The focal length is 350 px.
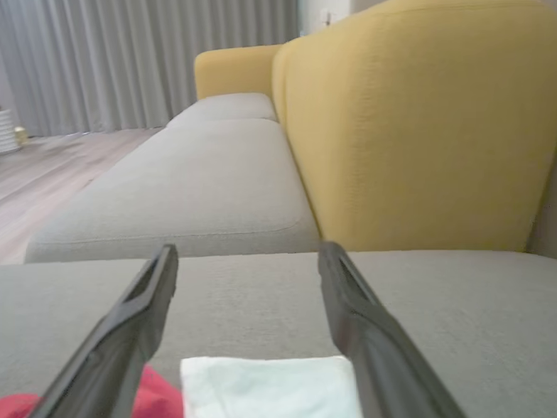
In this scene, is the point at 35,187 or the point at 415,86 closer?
the point at 415,86

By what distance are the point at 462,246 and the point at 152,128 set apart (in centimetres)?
364.8

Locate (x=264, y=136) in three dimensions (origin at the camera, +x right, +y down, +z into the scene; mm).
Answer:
(-50, -251, 1223)

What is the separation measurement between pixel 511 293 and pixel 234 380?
0.322m

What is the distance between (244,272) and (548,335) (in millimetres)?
294

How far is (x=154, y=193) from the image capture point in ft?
2.319

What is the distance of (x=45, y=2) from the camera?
3220 mm

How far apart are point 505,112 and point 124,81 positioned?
3781 millimetres

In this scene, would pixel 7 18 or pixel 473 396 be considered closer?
pixel 473 396

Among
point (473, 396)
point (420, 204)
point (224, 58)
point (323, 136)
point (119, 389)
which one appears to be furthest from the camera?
point (224, 58)

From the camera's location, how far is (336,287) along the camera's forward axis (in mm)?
94

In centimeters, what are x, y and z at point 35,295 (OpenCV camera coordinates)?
(-28.2, 10.0, 37.2)

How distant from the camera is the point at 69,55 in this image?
134.33 inches

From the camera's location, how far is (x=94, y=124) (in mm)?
3674

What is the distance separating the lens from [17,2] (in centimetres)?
319.7

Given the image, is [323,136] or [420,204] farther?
[323,136]

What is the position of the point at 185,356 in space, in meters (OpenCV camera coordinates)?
(-0.078, 0.123, 0.280)

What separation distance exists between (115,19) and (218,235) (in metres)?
3.631

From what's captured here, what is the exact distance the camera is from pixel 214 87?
9.169 feet

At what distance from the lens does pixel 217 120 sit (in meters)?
1.603

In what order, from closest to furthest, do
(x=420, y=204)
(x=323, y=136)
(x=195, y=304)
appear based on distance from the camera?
(x=195, y=304) → (x=420, y=204) → (x=323, y=136)

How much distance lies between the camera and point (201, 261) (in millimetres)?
447

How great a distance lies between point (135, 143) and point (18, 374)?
3.018 m
